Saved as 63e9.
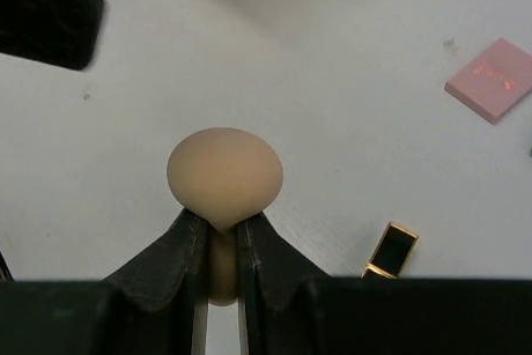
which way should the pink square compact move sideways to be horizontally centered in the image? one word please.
left
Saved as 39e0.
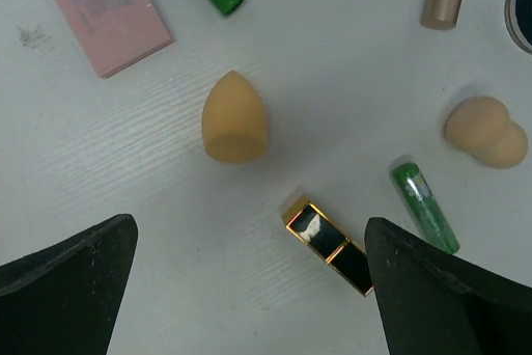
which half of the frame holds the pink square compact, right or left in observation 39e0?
left
